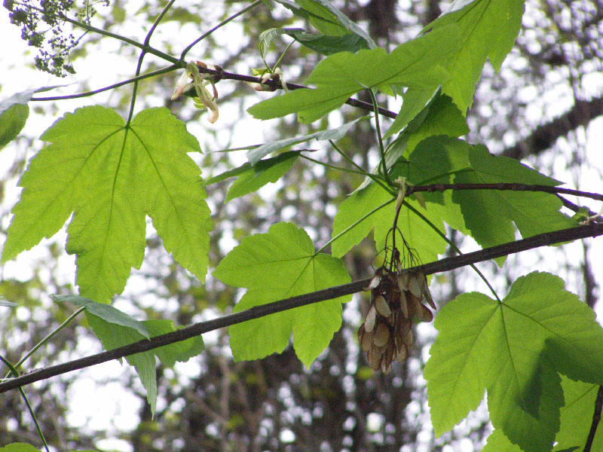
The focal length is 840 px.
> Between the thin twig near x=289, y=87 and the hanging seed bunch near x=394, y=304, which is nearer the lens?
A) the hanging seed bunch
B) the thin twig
A
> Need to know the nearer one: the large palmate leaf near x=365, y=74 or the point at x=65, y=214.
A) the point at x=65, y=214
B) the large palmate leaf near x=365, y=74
B
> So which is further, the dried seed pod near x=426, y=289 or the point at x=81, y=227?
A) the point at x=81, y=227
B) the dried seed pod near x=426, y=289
A
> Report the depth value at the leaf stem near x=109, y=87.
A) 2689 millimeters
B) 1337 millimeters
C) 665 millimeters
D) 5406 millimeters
C
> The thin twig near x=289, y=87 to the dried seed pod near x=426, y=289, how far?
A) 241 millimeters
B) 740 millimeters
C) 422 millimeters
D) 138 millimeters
A
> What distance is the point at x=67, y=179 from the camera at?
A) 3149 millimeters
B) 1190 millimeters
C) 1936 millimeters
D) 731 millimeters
D
